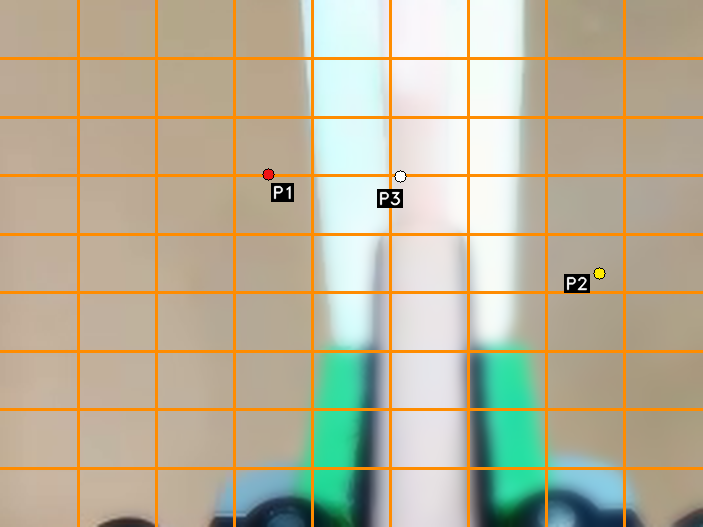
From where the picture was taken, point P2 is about 50.1 cm away.
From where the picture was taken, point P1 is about 40.8 cm away.
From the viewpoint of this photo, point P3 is 17.4 cm away.
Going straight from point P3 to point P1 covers 24.0 cm.
